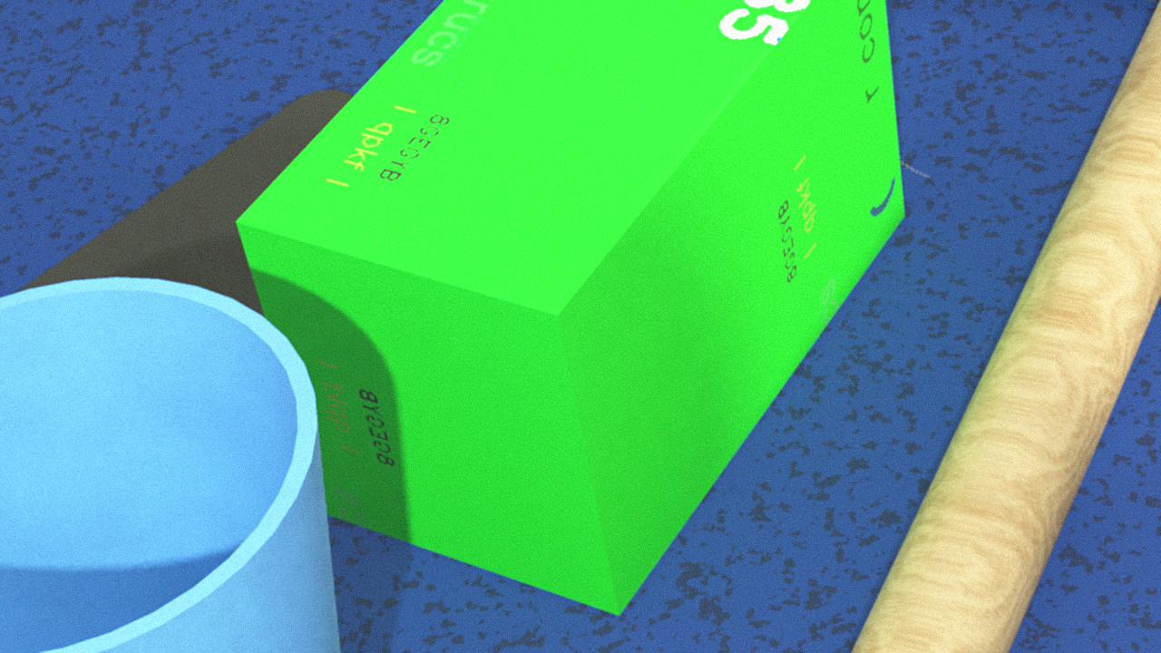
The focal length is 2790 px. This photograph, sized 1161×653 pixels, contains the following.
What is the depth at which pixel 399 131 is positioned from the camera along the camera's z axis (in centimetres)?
51.3

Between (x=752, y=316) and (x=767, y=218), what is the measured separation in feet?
0.06

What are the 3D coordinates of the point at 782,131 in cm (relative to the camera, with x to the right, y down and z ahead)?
(3.8, -3.7, 52.9)

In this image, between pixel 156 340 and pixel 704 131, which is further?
pixel 704 131

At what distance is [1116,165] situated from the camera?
0.56m

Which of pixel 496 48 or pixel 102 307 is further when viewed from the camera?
pixel 496 48

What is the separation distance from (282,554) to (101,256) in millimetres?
203

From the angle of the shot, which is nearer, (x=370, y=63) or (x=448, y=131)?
(x=448, y=131)

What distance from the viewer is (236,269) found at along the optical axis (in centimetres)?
60.0

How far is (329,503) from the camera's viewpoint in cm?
54.9

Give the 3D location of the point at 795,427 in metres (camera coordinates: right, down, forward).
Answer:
(0.043, 0.020, 0.552)

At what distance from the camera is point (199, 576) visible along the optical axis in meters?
0.50

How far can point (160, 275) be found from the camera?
0.60 m

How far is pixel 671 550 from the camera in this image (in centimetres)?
53.2

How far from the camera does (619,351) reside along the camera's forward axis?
49.3 centimetres

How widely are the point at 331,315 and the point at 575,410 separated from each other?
0.05 meters

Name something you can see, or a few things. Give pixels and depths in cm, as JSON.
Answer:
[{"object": "box", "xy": [575, 266], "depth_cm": 47.7}]

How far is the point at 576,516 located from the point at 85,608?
90 mm
